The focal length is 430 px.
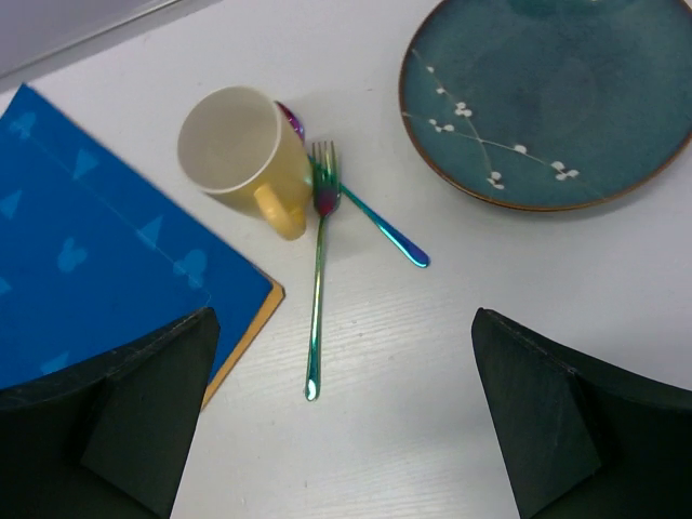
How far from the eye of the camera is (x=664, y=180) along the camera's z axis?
30.6 centimetres

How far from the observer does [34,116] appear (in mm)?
476

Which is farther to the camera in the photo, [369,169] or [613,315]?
[369,169]

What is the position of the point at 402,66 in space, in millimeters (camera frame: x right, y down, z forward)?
(49, -155, 343)

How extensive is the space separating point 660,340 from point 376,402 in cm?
20.0

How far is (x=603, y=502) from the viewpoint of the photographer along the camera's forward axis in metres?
0.073

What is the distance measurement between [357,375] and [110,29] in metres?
0.475

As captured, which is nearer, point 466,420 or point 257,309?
point 466,420

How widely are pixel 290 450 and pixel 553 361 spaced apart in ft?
0.923

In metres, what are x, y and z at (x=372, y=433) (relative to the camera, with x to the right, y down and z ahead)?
(0.023, 0.131, 0.317)

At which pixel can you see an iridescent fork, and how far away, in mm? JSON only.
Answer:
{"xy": [317, 281], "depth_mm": 351}

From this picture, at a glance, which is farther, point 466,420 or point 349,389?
point 349,389

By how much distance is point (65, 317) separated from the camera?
0.404 metres

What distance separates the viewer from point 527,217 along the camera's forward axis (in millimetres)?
323

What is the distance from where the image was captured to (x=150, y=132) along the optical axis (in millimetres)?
432

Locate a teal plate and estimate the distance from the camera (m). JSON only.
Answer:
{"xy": [541, 103], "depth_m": 0.330}

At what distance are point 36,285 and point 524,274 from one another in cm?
45.4

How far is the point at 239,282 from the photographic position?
1.207 ft

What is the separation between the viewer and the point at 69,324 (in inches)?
15.79

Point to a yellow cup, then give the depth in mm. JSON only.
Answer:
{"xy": [243, 146], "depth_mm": 331}
